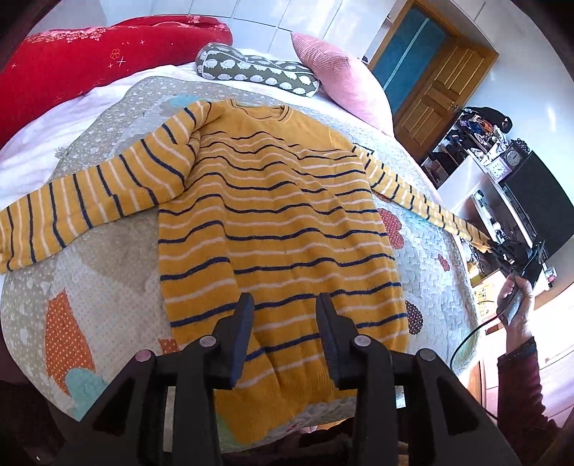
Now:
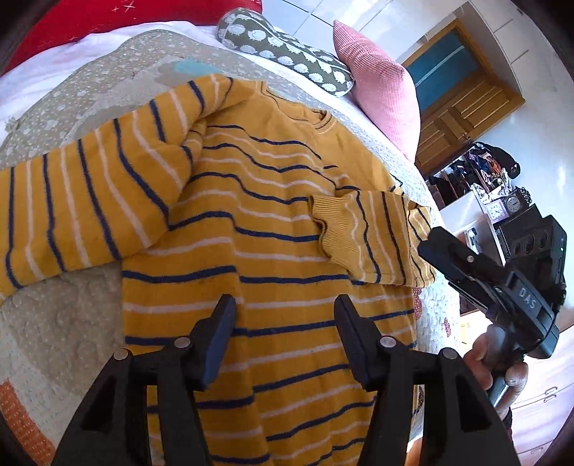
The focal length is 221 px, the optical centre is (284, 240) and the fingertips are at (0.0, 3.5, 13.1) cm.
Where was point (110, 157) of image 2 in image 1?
[144, 159]
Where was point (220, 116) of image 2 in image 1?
[208, 127]
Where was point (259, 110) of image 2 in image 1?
[233, 118]
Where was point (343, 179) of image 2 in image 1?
[304, 151]
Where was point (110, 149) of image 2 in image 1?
[143, 155]
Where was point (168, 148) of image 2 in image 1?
[180, 147]
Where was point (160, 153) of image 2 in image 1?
[175, 149]
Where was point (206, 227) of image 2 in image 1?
[207, 183]
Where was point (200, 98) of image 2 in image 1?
[193, 118]
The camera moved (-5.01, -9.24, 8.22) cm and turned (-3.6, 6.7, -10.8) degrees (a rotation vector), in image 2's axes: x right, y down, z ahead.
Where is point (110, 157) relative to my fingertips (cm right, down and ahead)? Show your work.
Match in image 1: (144, 159)
Lens distortion: too large to triangulate
Depth: about 11.6 cm
Right of the camera: about -12.9 cm
Down from the camera: about -6.2 cm
Offset = (right, down, depth) - fingertips = (-12.9, -6.2, 11.6) - (0.0, 3.5, 13.1) = (-12.9, -9.7, -1.5) cm
Between the fingers? no
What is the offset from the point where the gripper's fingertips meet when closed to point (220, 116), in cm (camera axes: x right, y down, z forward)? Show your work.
Match in image 1: (208, 127)
Lens distortion: too large to triangulate
Depth: about 20.4 cm
Right of the camera: about -7.0 cm
Down from the camera: about -13.5 cm
Offset = (right, down, depth) - fingertips = (-7.0, -13.5, 20.4) - (0.0, 3.5, 13.1) = (-7.0, -17.0, 7.3) cm
Between the fingers? no
